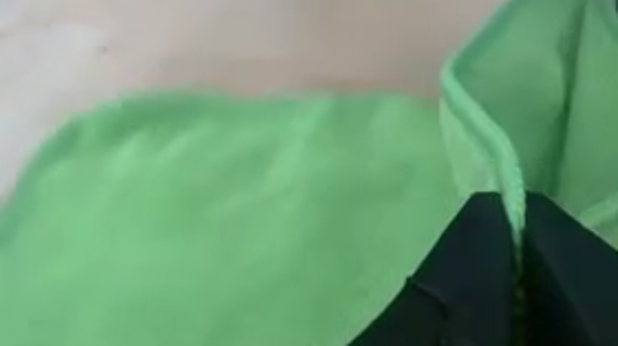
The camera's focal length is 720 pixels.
Query: Depth of pixel 446,208 from the viewer (inches)? Number only.
Result: 9.8
Query: In this image, which is closer: pixel 594,305 or pixel 226,256?
Result: pixel 594,305
Query: Of pixel 115,219 and pixel 210,327, which one is farther from the camera?
Result: pixel 115,219
Query: Check whether the distance from the camera to pixel 228,283 exceeds 4 inches.
Result: Yes
Query: What's the spatial distance between pixel 528,206 and pixel 210,327 (inches)? Number only.
Result: 6.8
Query: In this picture, how far from the camera is pixel 528,206 (inches)? Number only.
Result: 3.8
Query: Between pixel 115,219 and pixel 228,283, how far is it (inches)? Number only.
Result: 2.4
